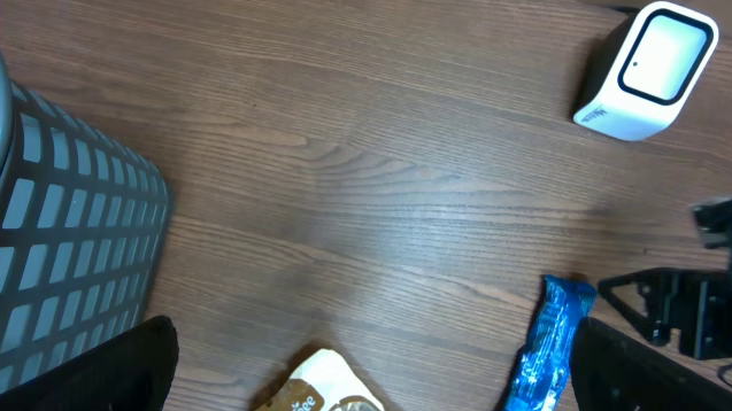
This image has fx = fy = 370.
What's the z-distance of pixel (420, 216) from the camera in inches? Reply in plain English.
The range from the camera to pixel (420, 216) is 17.4 inches.

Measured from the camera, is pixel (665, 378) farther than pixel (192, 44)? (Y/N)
N

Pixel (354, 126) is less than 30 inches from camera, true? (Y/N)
Y

